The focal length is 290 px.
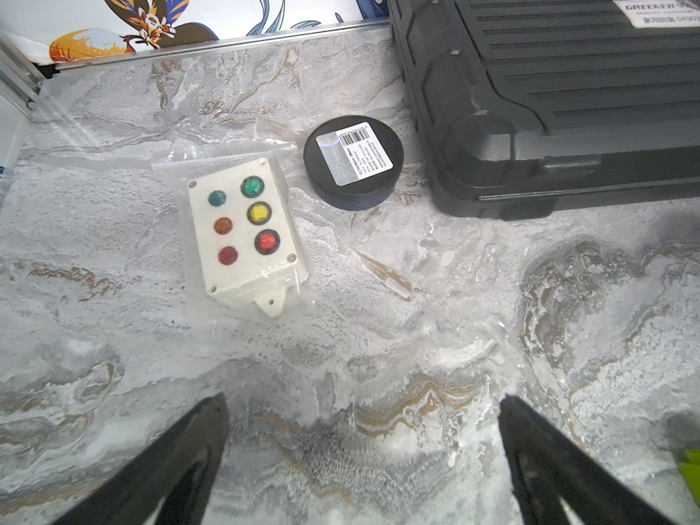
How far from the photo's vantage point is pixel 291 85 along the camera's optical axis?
30.9 cm

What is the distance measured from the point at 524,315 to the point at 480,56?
17.5 cm

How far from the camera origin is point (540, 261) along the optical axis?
21.8 centimetres

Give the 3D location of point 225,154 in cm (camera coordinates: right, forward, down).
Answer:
(-11.1, 26.5, -9.2)

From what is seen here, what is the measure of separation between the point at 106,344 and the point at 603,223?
1.243 feet

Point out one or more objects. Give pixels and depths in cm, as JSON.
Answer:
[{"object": "white button box", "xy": [239, 232], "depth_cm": 19.2}, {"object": "black puck", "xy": [355, 162], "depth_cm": 23.5}]

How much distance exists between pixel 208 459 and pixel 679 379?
26.9cm

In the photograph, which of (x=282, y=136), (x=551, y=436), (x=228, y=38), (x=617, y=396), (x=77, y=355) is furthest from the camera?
(x=228, y=38)

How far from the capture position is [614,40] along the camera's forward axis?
8.01 inches

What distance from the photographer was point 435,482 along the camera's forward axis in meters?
0.168

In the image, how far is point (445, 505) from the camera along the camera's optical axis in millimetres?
164

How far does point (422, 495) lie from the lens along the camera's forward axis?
0.544ft

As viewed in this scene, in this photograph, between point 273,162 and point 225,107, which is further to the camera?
point 225,107

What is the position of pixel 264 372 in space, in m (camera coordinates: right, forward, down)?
(-0.054, 0.194, 0.066)

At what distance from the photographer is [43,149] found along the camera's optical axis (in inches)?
11.05

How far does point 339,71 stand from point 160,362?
305mm

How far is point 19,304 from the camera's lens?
0.721 feet

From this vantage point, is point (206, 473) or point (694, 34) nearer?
point (206, 473)
